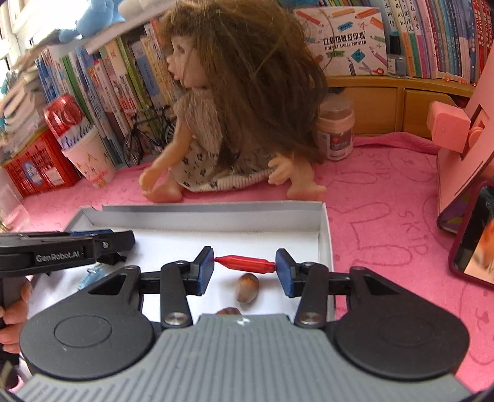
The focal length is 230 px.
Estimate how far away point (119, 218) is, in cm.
24.4
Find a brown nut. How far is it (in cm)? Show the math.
Location: (247, 288)
Opposite edges: (235, 287), (259, 291)
Size in the image = sqrt((259 - 235)**2 + (291 - 287)**2) = 24 px
Real size ~ 1.7 cm
Distance = focal length * real size / size in the image = 230 * 1.7 / 24 = 16.3 cm
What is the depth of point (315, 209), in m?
0.176
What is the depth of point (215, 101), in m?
0.209
